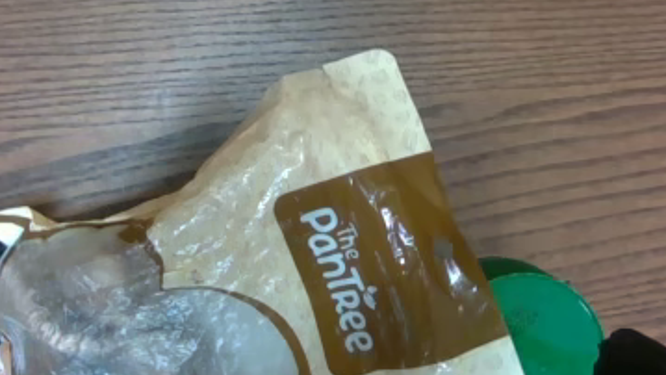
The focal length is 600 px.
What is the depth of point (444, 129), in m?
0.289
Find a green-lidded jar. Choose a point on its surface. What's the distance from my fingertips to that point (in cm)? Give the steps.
Where the fingertips would meet: pixel (308, 358), depth: about 9.5 cm
Green-lidded jar: pixel (551, 322), depth: about 21.0 cm
Forward = object depth - fingertip depth = 21.0 - 9.5 = 11.5 cm
Right of the fingertips: about 8.5 cm
Down from the fingertips: about 3.0 cm
Total distance = sqrt(forward^2 + right^2 + down^2) = sqrt(11.5^2 + 8.5^2 + 3.0^2) = 14.6 cm
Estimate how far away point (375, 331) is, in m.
0.208
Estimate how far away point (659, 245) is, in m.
0.303
